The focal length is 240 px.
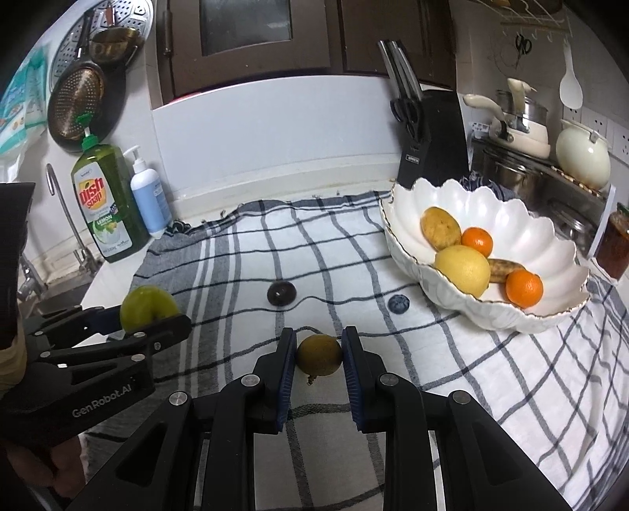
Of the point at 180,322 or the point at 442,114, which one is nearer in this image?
the point at 180,322

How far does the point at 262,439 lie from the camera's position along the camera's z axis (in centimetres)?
14.3

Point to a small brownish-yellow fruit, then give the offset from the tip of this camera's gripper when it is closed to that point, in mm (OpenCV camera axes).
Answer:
[319, 355], offset (0, 3, -21)

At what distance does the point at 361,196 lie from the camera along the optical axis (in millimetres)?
434

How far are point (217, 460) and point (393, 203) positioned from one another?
0.998 ft

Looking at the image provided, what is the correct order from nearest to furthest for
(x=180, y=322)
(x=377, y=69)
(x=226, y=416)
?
1. (x=226, y=416)
2. (x=180, y=322)
3. (x=377, y=69)

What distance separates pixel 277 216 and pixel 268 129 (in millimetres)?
187

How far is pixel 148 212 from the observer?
1.201 ft

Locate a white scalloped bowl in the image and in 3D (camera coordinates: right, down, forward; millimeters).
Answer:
(451, 293), at (102, 17, 165)

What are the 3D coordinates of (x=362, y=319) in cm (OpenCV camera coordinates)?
(4.3, 4.7, 22.8)

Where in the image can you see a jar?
(613, 247)

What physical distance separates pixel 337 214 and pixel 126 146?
0.45m

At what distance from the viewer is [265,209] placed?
0.43m

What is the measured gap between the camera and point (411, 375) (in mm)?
176

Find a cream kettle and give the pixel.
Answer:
[581, 157]

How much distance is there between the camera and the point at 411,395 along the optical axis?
6.6 centimetres

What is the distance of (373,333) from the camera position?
0.21 m

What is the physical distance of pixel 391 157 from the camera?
510mm

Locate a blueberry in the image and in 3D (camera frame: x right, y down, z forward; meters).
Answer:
[399,304], at (0.078, 0.032, 0.224)

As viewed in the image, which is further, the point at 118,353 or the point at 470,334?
the point at 470,334

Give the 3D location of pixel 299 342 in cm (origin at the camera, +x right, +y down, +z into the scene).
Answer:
(-1.7, 6.5, 21.2)

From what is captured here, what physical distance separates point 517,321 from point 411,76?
1.351 ft

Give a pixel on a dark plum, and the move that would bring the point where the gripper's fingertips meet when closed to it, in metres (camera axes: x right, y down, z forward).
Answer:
[281, 293], offset (-0.037, -0.014, 0.110)
